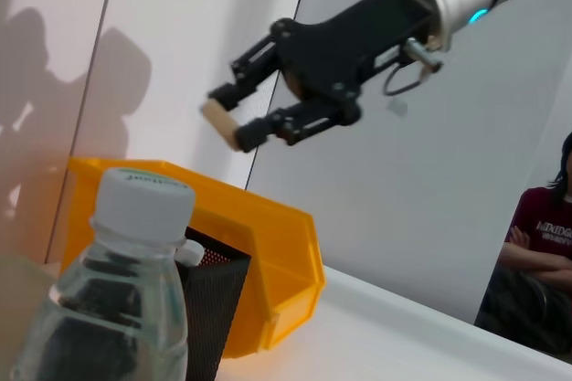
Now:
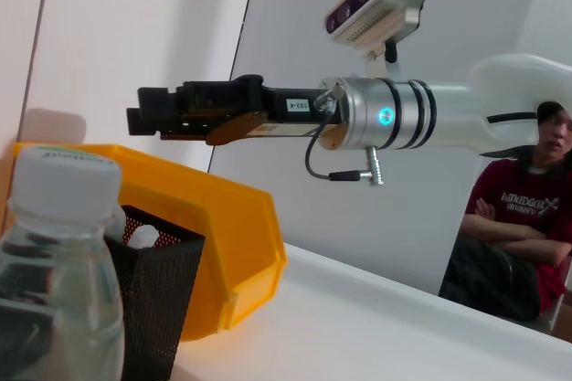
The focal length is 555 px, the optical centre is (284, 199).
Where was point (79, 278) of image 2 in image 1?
[151, 296]
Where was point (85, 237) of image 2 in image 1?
[158, 257]
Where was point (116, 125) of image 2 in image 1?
[162, 141]
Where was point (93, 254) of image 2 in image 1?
[165, 274]
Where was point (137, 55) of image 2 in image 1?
[186, 74]
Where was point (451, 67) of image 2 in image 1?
[495, 94]
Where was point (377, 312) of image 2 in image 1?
[413, 339]
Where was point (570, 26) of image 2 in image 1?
out of view
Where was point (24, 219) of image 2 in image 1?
[102, 237]
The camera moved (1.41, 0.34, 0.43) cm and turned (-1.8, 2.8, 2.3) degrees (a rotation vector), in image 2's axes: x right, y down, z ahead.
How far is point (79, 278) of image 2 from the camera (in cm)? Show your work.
In image 1: (151, 296)
Lens distortion: small
Without the rotation = (151, 296) rotated by (1.8, -2.8, -2.3) degrees = (126, 285)
Parallax in x = 126 - 79 = 47 px
Pixels from centre = 126 - 284 = -158 px
Depth = (focal length × move right - pixels from centre × move ahead) / parallax = (555 × 1.41 - (-158) × 0.43) / 47 = (782.55 - (-67.94)) / 47 = 850.49 / 47 = 18.1 cm
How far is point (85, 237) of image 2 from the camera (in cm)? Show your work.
In image 1: (158, 257)
Lens distortion: small
Without the rotation = (158, 257) rotated by (1.8, -2.8, -2.3) degrees = (132, 246)
Parallax in x = 132 - 85 = 47 px
Pixels from centre = 132 - 284 = -152 px
Depth = (focal length × move right - pixels from centre × move ahead) / parallax = (555 × 1.41 - (-152) × 0.43) / 47 = (782.55 - (-65.36)) / 47 = 847.91 / 47 = 18.0 cm
